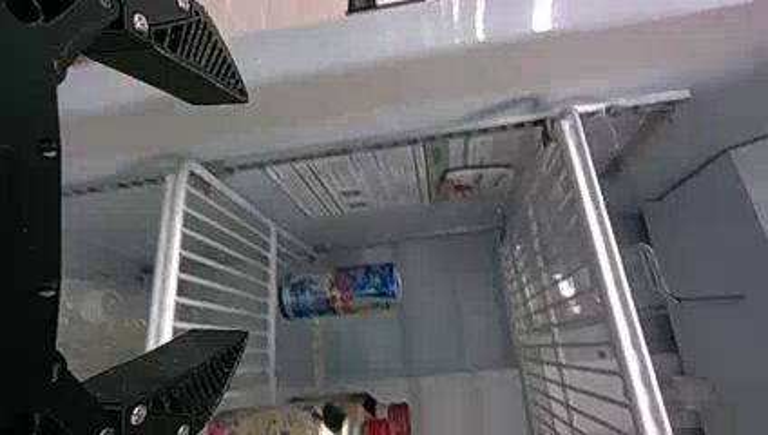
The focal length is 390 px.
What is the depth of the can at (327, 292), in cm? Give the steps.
Actual size ≈ 13.2 cm
Endpoints: (279, 298), (399, 284)
Size in the image = √((399 − 279)² + (298 − 284)²) = 121 px
Distance = focal length × actual size / size in the image = 390 × 13.2 / 121 = 42.5 cm
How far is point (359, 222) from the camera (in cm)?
49.5
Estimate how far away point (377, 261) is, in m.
0.60
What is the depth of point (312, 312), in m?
0.43
